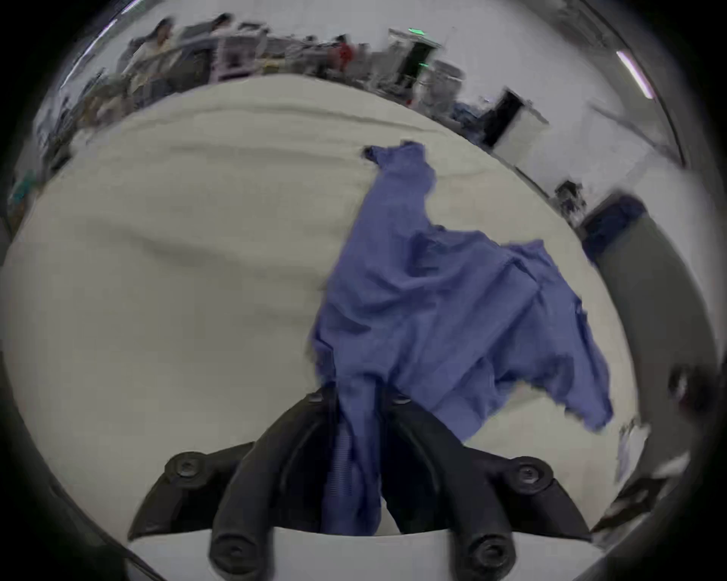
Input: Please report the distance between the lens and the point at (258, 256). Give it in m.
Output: Roughly 0.138 metres.
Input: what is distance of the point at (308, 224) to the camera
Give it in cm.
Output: Roughly 16.8 centimetres.
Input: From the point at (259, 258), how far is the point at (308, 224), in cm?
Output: I'd say 5.2 centimetres.
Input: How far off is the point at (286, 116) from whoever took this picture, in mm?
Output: 286 millimetres or so.
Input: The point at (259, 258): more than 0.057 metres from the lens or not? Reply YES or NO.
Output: YES.
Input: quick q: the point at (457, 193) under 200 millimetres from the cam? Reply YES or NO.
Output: NO.
